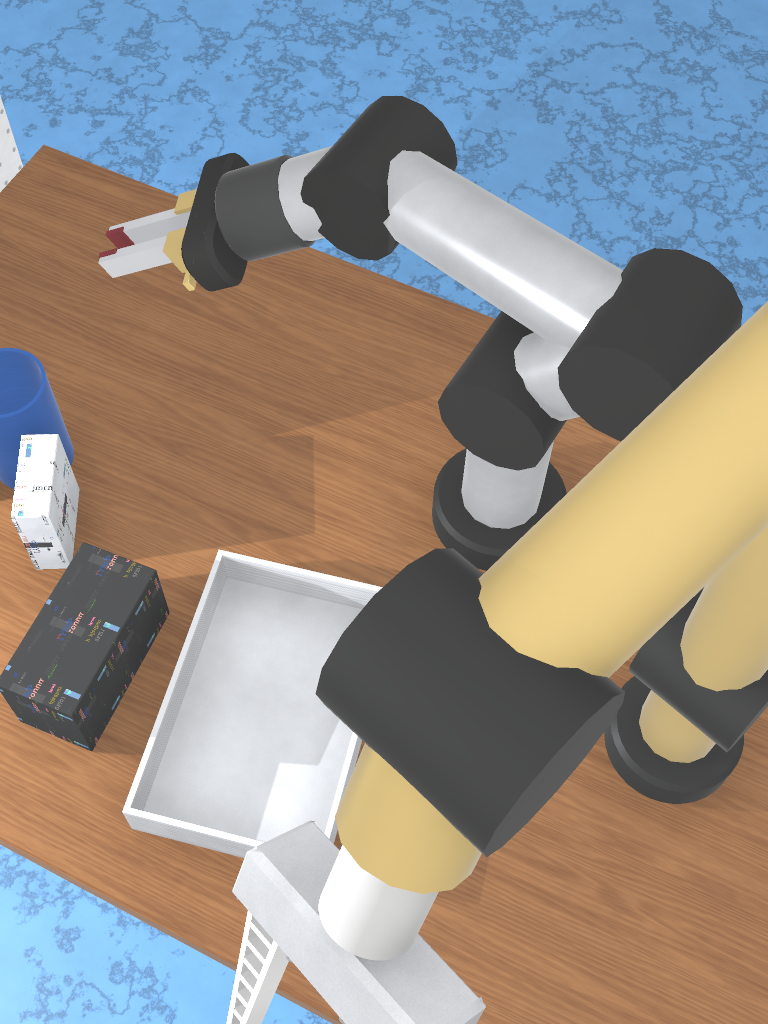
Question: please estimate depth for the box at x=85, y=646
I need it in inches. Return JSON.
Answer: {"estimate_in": 34.4}

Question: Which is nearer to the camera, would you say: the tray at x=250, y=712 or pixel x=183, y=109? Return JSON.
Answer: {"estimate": "tray at x=250, y=712"}

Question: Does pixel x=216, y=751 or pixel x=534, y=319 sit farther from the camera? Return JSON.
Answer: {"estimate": "pixel x=216, y=751"}

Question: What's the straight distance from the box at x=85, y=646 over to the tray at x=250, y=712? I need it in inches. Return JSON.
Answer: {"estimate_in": 5.3}

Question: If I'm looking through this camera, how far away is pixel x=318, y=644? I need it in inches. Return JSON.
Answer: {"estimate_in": 37.6}

